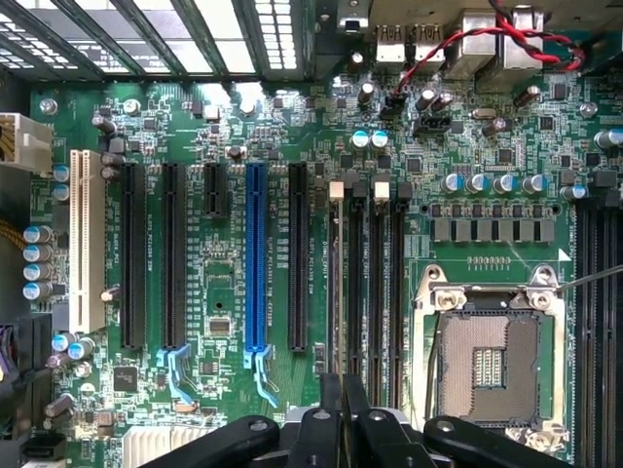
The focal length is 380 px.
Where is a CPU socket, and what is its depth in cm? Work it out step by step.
Position in the image: (487, 356)
Opposite edges: (412, 357), (565, 357)
Apparent size = 565 - 412 = 153 px
True size ≈ 7.8 cm
Depth = focal length × true size / apparent size = 380 × 7.8 / 153 = 19.4 cm
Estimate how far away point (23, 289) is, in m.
0.18
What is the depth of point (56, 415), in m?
0.18
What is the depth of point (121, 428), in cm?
19.3
